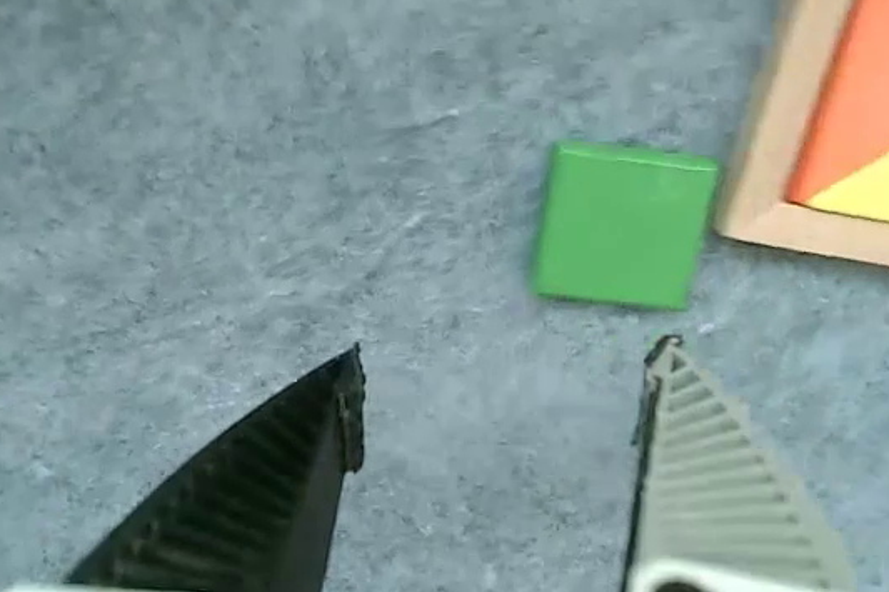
> What gripper opening do I need for the green square? Give it in centimeters.
The green square measures 3.5 cm across.
> Depth reading at the green square? Give it in centimeters.
Along the camera's viewing axis, the green square is 16.7 cm out.
